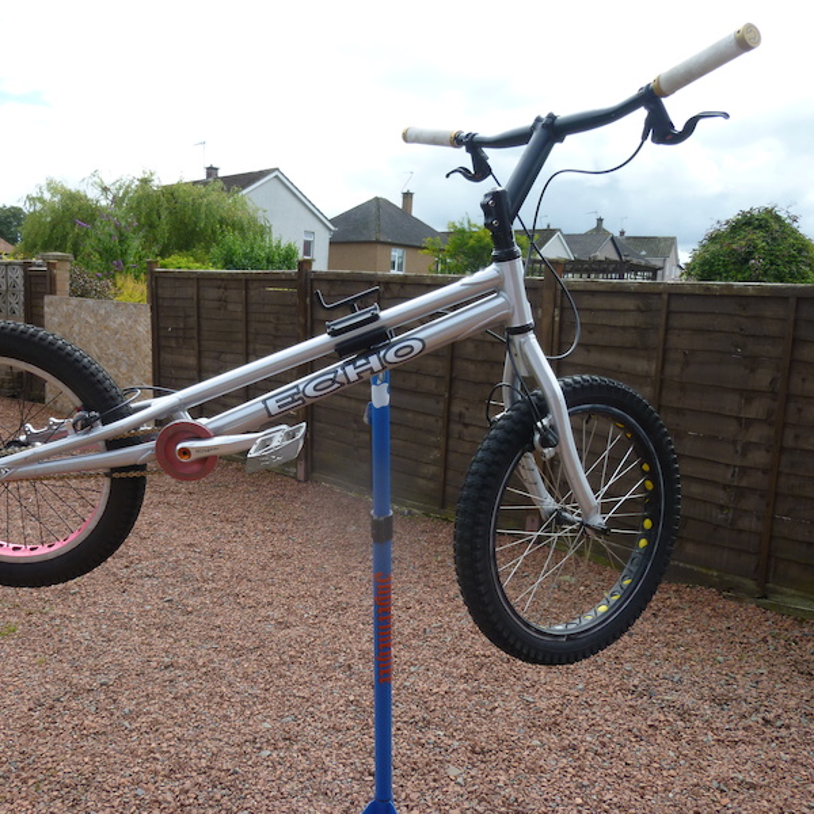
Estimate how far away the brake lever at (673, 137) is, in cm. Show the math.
Edges: (649, 106), (729, 118)
Actual span ≈ 11.1 cm
Span in the image = √((729 - 649)² + (118 - 106)²) = 81 px
Focal length ≈ 780 px
Depth = focal length · actual span / span in the image = 780 · 11.1 / 81 = 106.9 cm
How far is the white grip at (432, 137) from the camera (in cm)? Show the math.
Edges: (401, 135), (462, 140)
Actual span ≈ 11.8 cm
Span in the image = √((462 - 401)² + (140 - 135)²) = 61 px
Depth = focal length · actual span / span in the image = 780 · 11.8 / 61 = 150.9 cm
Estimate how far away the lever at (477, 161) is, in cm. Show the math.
Edges: (470, 140), (447, 177)
Actual span ≈ 8.3 cm
Span in the image = √((470 - 447)² + (177 - 140)²) = 44 px
Depth = focal length · actual span / span in the image = 780 · 8.3 / 44 = 147.1 cm
